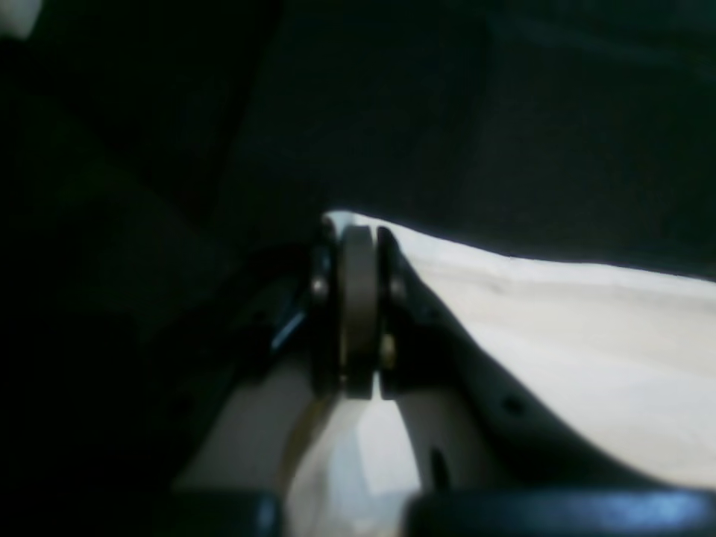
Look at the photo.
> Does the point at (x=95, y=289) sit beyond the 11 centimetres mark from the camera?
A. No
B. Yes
B
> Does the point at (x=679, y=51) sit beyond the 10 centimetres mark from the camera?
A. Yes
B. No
A
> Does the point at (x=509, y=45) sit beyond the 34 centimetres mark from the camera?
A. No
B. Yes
A
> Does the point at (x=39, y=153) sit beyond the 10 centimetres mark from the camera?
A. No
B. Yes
B
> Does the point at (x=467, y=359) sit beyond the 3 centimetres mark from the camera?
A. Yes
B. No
A
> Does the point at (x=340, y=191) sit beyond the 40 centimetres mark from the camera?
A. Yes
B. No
B
